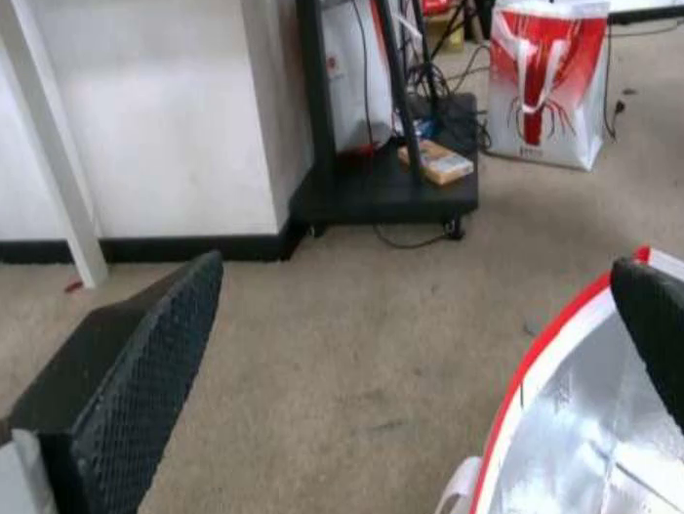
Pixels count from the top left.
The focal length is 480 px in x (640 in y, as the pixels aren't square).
range offset the surface at <84, 153> behind the surface at <337, 512>:
50.3 cm
straight-line distance the surface at <296, 399> to the surface at <84, 153>:
69.1 cm
proximity winner the surface at <296, 399> vs the surface at <88, 230>:
the surface at <296, 399>
the surface at <309, 199> rearward offset from the surface at <160, 495>:
44.4 cm
estimated depth of the surface at <514, 38>:
118.8 cm
